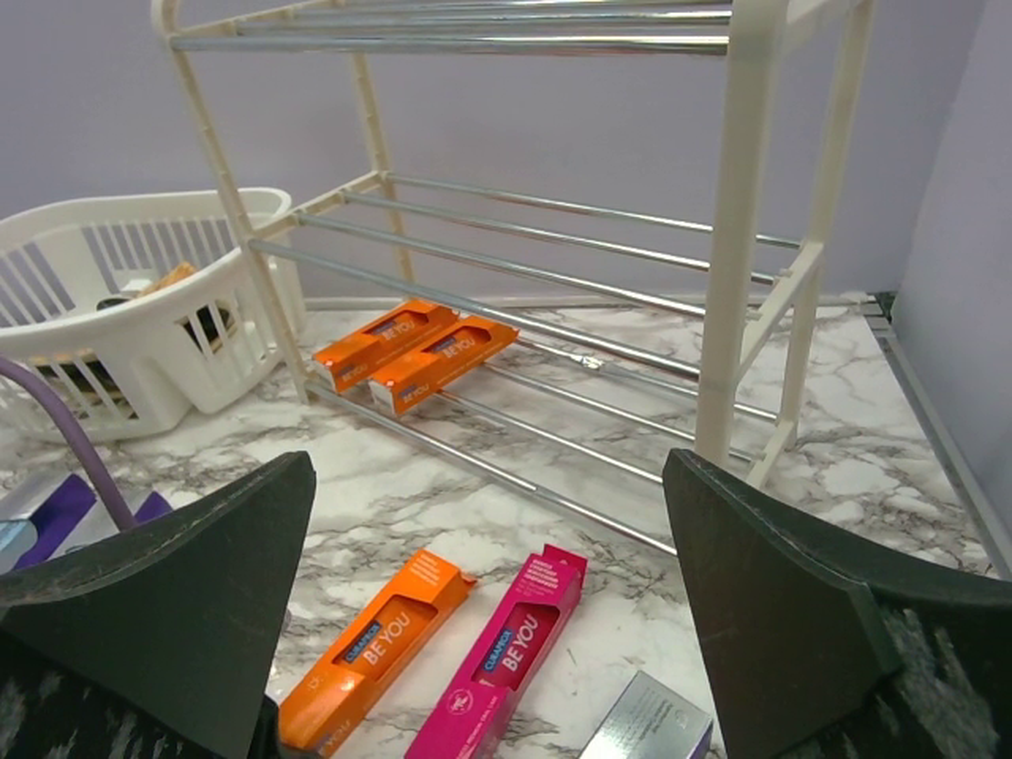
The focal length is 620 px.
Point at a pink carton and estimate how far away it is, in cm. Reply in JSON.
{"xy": [465, 726], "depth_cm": 35.5}
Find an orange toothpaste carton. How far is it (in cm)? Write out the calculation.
Pixel: (476, 339)
Edge pixels: (429, 338), (454, 378)
Span in pixels = √((454 − 429)² + (378 − 338)²) = 47 px
Real span ≈ 4.8 cm
Depth = focal length × real span / span in pixels = 620 × 4.8 / 47 = 63.3 cm
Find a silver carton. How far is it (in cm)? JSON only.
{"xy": [652, 723], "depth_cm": 33.7}
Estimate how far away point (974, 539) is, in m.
0.451
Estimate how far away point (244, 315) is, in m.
0.675
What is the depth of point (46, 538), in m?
0.534
